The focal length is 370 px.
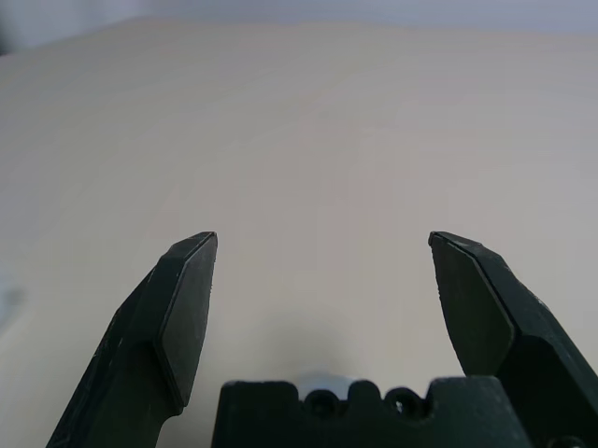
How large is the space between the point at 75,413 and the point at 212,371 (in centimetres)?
11.9

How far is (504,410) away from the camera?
5.6cm

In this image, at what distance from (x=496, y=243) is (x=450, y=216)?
3.5 centimetres

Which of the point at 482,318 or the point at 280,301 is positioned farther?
the point at 280,301

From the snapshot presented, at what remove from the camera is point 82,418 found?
6.1 cm

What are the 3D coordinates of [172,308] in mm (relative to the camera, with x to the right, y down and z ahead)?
(-27, 19, 84)

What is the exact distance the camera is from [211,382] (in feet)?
0.560

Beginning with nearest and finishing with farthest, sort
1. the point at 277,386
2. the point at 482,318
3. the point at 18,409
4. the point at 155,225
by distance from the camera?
the point at 277,386 → the point at 482,318 → the point at 18,409 → the point at 155,225

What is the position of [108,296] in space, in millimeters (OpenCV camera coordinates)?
(-106, 42, 212)

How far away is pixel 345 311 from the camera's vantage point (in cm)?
20.0

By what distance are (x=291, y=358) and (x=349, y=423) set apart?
128mm

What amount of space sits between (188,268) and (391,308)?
13.5cm

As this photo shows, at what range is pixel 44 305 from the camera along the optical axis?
209 millimetres

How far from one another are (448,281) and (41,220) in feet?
0.929

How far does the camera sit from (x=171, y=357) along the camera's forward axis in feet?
0.266

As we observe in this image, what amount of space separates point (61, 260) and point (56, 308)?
0.136 ft

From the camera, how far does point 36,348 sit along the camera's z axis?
18.7 cm

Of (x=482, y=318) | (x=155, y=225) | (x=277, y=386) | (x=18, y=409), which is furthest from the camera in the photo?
(x=155, y=225)

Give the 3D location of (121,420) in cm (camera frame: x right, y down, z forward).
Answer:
(-3.2, 3.7, 6.8)

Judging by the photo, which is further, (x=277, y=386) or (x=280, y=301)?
(x=280, y=301)

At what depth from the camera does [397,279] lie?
0.710ft

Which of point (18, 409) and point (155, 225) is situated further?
point (155, 225)

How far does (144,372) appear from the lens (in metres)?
0.077
